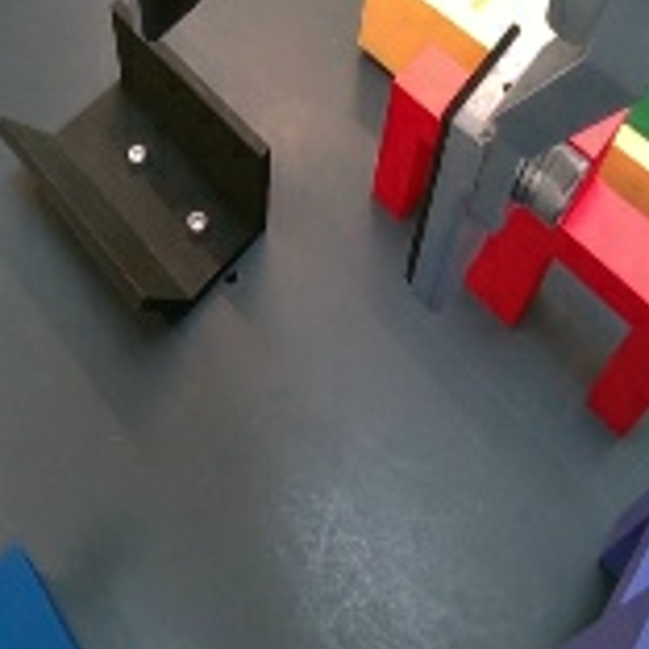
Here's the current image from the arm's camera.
What's the distance from my viewpoint to the spot at (260,447) in inches? Use a full sentence.
The picture puts the spot at (260,447) at a depth of 12.2 inches.

Tell me how far into the scene the spot at (384,147) sits, measured from the camera. (Unit: inches) Use a full sentence.
Relative to the camera, the spot at (384,147) sits at a depth of 13.5 inches.

Please report the distance between the lens and the spot at (517,542). (Unit: inches) Use a full sentence.
The spot at (517,542) appears at a camera distance of 12.0 inches.

Could you check which is nearer to the camera, the spot at (43,563) or the spot at (405,430)? Use a full sentence.
Of the spot at (43,563) and the spot at (405,430), the shallower in depth is the spot at (43,563).

